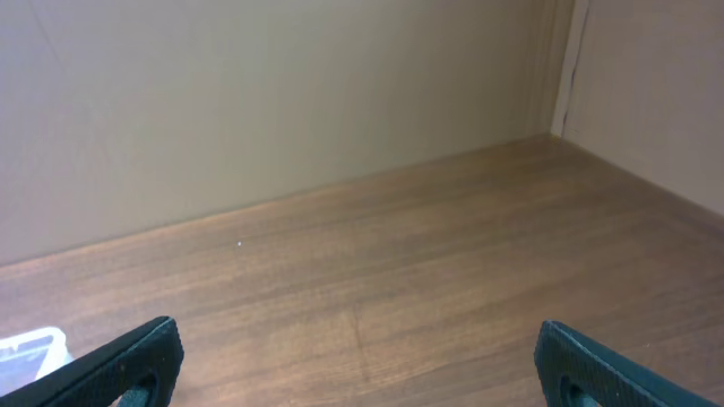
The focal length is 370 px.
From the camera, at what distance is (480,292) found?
41.2cm

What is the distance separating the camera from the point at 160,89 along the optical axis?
514mm

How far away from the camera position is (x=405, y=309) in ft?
1.328

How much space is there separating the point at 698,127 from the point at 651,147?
0.067 m

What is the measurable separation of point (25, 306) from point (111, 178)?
20.4cm

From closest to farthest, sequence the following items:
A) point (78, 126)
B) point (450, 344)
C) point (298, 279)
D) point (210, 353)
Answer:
point (450, 344)
point (210, 353)
point (298, 279)
point (78, 126)

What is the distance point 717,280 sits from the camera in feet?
1.255

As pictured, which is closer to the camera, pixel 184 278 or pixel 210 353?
pixel 210 353

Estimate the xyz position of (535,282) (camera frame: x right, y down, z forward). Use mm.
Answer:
(200, 90, 412)

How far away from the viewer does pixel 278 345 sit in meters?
0.385

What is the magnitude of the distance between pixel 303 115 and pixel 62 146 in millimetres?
347

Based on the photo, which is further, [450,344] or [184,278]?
[184,278]

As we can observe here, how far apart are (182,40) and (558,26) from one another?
0.595 metres

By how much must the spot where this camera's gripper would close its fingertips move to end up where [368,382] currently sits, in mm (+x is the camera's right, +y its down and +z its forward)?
(9, 132, 244)

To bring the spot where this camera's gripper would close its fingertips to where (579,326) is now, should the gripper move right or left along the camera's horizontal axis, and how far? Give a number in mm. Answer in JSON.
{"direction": "right", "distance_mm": 218}

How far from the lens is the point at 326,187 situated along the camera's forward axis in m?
0.658

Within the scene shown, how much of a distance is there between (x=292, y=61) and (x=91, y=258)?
1.424ft

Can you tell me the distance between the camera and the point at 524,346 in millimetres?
348

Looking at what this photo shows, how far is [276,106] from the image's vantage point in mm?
569

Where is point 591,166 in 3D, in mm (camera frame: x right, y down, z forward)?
(385, -59, 603)

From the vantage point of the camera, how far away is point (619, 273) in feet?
1.338

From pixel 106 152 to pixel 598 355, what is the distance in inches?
25.06

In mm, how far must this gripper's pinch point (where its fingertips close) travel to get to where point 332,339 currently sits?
310

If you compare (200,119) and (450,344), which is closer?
(450,344)

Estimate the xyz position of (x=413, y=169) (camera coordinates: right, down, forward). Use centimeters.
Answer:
(10.1, -6.1, 67.4)

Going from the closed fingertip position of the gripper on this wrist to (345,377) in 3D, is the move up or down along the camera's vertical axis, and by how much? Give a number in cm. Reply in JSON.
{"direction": "down", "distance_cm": 13.0}

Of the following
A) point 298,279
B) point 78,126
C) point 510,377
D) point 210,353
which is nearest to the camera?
point 510,377
